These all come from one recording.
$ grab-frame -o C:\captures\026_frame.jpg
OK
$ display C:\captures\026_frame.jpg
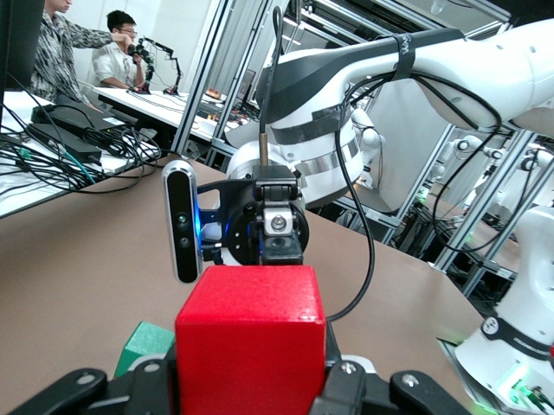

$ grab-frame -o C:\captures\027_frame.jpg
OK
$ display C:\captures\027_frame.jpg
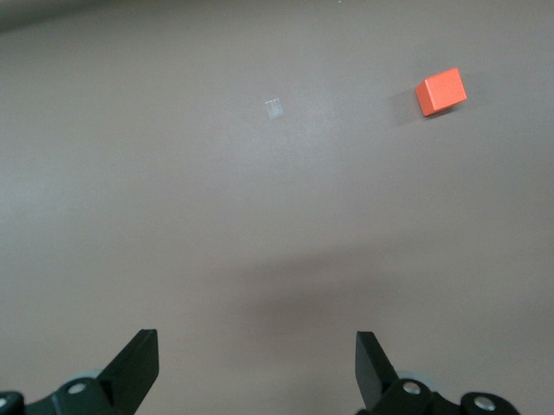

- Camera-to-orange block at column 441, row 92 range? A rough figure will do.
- 494 mm.
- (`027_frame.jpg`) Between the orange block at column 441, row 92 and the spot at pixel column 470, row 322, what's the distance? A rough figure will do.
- 382 mm.
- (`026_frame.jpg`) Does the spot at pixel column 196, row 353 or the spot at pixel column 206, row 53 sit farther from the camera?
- The spot at pixel column 206, row 53.
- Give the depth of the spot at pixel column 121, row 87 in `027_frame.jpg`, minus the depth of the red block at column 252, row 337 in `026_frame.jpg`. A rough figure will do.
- 465 mm.
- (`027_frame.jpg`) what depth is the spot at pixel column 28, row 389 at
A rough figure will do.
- 651 mm.
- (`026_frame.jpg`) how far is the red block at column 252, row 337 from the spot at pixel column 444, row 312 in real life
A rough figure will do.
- 1063 mm.
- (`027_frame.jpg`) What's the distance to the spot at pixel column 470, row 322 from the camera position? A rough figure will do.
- 566 mm.
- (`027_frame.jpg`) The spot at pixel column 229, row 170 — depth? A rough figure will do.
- 575 mm.
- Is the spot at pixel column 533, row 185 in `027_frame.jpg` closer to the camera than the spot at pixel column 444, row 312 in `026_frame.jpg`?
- Yes.
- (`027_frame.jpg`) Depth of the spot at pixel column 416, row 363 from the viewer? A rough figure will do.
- 580 mm.
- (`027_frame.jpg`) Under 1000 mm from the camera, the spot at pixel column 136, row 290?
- Yes.
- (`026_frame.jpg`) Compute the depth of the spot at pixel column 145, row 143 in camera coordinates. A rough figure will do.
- 1296 mm.
